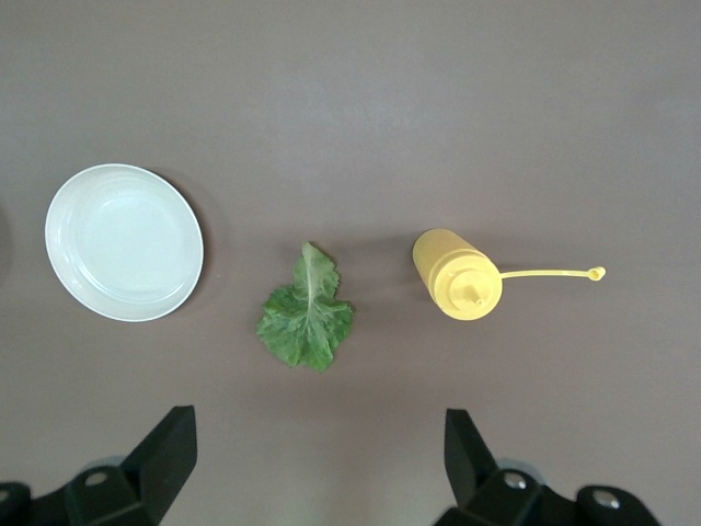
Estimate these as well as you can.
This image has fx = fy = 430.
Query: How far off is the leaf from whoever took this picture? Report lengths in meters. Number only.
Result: 0.548
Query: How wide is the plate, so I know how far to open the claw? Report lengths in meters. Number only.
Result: 0.202
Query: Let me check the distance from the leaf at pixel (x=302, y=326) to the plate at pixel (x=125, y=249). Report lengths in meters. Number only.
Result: 0.250
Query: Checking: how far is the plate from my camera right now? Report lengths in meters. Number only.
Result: 0.544
